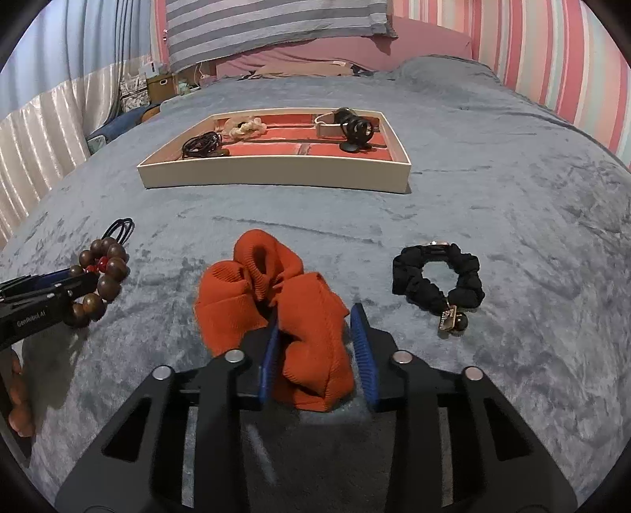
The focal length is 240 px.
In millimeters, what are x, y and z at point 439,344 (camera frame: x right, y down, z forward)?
(73, 55, 124)

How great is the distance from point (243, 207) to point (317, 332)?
0.156 metres

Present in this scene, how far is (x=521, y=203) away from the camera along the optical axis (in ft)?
0.704

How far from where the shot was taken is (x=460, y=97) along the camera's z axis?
1.973 ft

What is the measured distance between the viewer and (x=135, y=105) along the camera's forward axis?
133.1 cm

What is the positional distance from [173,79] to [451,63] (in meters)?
2.231

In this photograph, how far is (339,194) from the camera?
23.2 cm

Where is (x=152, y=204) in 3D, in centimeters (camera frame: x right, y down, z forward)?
(-18.8, -5.4, 23.3)

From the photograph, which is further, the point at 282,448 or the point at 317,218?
the point at 317,218

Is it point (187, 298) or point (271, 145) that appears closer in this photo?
point (187, 298)

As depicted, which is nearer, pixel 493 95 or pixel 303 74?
pixel 493 95

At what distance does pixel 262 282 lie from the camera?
4.25 inches

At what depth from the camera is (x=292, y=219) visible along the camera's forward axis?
8.00 inches

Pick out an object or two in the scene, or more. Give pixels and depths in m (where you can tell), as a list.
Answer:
- orange scrunchie (275, 299): 0.107 m
- striped pillow (275, 28)
- striped wall (571, 59)
- cream scrunchie (245, 128): 0.346 m
- cream jewelry tray (272, 173): 0.238 m
- charm (448, 319): 0.123 m

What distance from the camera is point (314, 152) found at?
0.312 meters

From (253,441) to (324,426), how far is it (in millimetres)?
37

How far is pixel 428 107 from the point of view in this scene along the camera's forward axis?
606 mm

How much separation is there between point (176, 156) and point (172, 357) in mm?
328
